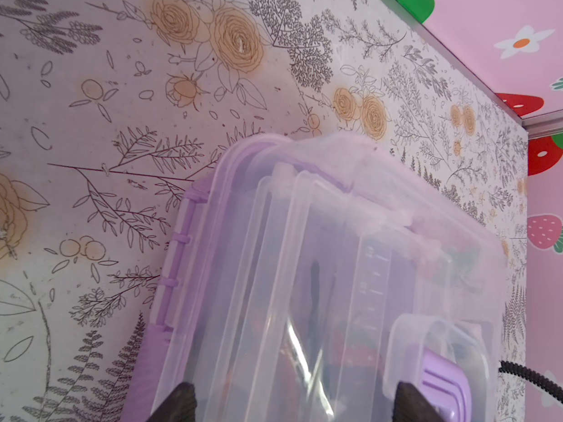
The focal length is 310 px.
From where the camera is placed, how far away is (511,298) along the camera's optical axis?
0.497 metres

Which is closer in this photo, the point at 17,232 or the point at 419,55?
the point at 17,232

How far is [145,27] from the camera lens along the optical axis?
18.2 centimetres

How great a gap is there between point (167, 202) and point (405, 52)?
0.298 m

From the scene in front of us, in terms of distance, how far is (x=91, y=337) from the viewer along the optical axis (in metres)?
0.158

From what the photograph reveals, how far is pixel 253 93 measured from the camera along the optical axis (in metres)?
0.221

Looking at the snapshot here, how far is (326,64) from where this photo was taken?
0.864ft

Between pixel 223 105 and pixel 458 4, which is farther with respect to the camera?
pixel 458 4

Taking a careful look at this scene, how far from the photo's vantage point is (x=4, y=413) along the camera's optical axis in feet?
0.453

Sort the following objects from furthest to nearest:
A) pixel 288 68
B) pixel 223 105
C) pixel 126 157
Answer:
pixel 288 68, pixel 223 105, pixel 126 157

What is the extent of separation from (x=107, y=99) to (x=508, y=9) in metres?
0.444

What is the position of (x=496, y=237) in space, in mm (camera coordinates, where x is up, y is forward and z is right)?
(-41, 466, 343)

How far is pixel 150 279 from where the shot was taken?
175 mm

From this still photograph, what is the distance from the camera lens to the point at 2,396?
13.8 centimetres

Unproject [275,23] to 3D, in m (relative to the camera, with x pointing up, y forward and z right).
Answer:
(0.130, 0.235, -0.004)

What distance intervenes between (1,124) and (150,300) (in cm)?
10.2

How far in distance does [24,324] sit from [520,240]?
0.676 meters

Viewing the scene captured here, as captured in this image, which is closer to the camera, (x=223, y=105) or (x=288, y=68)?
(x=223, y=105)

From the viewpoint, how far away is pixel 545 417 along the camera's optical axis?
544 mm

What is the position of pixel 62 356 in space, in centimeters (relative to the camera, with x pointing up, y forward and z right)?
(-6.7, 15.1, -10.6)

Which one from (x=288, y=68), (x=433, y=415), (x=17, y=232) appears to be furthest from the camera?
(x=288, y=68)

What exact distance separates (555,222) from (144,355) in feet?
2.430

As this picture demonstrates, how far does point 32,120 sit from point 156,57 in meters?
0.070
